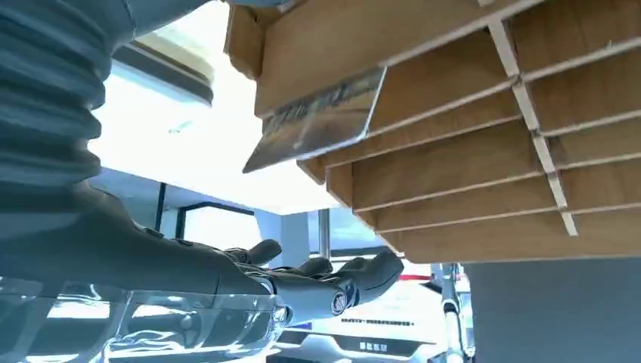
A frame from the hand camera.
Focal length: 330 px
Q: Seen from the camera, which is farther off, the rack at 469,174 or the point at 392,186?
A: My answer is the point at 392,186.
Q: depth of the point at 524,311
Measure in m.
A: 0.250 metres, roughly.
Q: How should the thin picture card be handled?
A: Grip it gently by the edges, without bending it.
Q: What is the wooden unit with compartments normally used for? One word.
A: Storage
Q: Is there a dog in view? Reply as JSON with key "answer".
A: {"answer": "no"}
